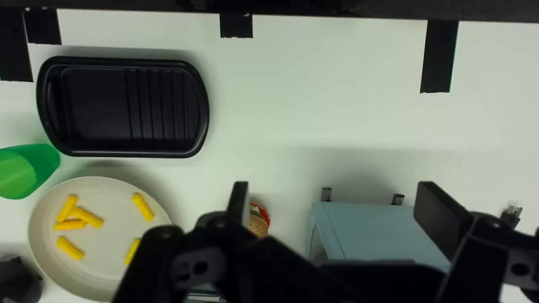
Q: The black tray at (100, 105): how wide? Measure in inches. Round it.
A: It measures about 6 inches.
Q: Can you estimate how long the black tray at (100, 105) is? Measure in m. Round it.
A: Looks like 0.26 metres.
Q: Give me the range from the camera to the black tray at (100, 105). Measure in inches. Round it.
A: Looks like 20 inches.
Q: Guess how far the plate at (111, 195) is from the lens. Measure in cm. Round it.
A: Maybe 54 centimetres.
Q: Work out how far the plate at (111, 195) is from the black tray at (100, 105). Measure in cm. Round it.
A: I get 16 centimetres.
